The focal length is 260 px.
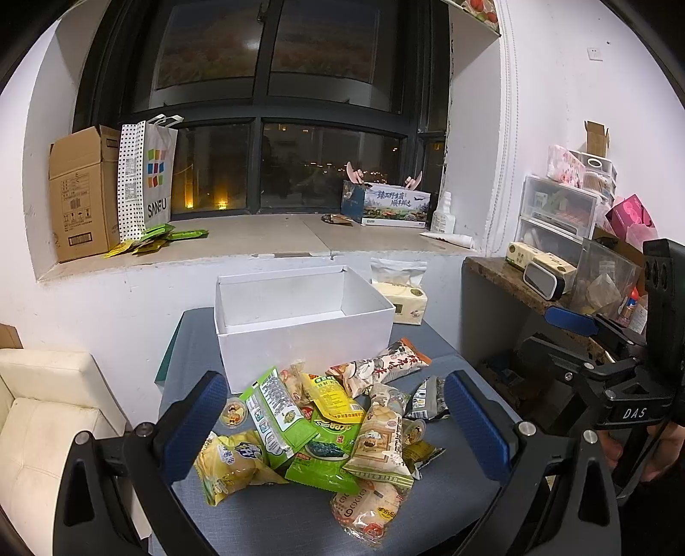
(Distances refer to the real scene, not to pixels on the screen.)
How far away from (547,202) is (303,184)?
39.34 inches

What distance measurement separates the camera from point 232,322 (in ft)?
1.762

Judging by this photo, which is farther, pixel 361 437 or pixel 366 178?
pixel 366 178

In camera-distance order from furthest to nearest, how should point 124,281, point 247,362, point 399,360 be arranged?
point 124,281 > point 399,360 > point 247,362

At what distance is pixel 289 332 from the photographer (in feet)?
1.195

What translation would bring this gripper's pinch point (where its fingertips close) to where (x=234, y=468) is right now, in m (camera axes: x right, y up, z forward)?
(-0.109, -0.149, 0.091)

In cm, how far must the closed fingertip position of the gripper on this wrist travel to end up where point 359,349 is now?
32.0

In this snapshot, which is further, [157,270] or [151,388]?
[151,388]

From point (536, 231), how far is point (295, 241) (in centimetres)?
86.3

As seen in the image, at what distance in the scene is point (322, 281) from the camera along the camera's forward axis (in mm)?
586

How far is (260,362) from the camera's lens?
0.369m

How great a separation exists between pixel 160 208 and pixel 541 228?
4.633 feet

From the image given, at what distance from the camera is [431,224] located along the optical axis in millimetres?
994

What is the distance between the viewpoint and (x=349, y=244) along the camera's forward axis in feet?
2.353

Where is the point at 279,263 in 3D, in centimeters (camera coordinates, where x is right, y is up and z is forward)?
(-13.8, 7.8, 61.6)

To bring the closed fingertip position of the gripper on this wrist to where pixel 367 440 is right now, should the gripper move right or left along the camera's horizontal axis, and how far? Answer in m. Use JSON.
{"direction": "right", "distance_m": 0.033}

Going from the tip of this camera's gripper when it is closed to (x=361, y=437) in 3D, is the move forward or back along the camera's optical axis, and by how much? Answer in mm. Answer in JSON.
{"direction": "forward", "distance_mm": 140}

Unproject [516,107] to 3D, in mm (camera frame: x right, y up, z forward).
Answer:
(600, 634, 556)

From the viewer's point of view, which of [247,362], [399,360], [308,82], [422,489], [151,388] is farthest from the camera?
[308,82]

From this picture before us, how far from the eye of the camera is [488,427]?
2.81 inches

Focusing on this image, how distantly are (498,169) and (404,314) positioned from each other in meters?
0.615

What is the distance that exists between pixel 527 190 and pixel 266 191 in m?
1.058

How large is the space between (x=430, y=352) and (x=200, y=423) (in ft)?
1.677

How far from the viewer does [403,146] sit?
1102 mm

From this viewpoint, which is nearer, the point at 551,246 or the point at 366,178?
the point at 551,246

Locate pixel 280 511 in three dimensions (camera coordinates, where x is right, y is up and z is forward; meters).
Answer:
(-0.065, -0.247, 0.221)

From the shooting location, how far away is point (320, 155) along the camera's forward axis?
1.028 meters
